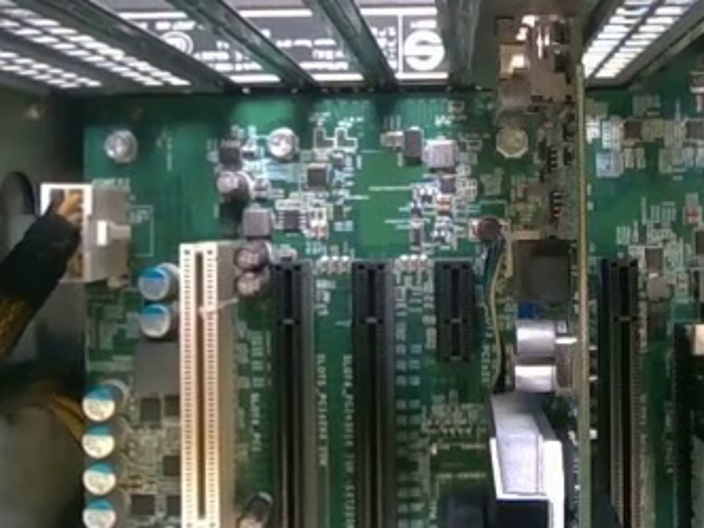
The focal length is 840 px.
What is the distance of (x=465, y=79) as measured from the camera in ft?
0.646

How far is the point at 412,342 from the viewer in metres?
0.216

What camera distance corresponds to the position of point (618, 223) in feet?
0.677

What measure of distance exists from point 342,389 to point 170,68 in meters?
0.089

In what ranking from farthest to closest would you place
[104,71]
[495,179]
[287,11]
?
[495,179], [104,71], [287,11]

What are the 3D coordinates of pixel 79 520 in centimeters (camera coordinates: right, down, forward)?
(-7.1, 6.8, 23.8)

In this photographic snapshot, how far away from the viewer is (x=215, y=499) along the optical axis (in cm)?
21.2

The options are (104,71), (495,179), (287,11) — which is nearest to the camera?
(287,11)

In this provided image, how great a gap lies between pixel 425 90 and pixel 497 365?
73 millimetres

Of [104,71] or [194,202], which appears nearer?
[104,71]

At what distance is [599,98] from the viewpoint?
20.5 cm

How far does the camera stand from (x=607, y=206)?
8.13 inches

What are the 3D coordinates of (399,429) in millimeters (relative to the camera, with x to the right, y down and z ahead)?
(13, 42, 217)

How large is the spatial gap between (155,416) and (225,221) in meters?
0.053

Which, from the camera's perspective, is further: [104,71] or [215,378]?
[215,378]

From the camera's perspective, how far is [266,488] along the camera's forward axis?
0.222 metres

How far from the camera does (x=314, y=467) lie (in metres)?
0.220

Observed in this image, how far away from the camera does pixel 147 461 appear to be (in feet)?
0.741

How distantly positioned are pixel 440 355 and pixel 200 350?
58 millimetres

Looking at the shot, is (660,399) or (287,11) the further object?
(660,399)

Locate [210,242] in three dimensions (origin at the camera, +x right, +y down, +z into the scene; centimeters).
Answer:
(-3.3, -0.5, 20.7)

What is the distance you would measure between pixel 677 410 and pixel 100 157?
0.161m

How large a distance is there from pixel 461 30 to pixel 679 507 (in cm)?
13.5
